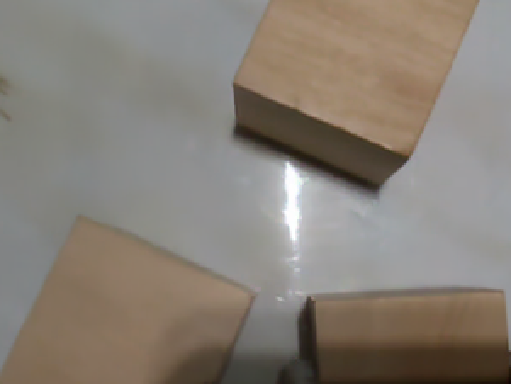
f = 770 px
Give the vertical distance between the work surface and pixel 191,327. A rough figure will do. 5 cm
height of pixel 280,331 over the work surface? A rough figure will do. 0 cm
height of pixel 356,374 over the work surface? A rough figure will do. 6 cm
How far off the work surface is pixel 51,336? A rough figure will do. 5 cm
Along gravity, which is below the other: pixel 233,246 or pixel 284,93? Pixel 233,246
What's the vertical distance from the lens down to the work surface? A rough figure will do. 24 cm
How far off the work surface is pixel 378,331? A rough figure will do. 5 cm
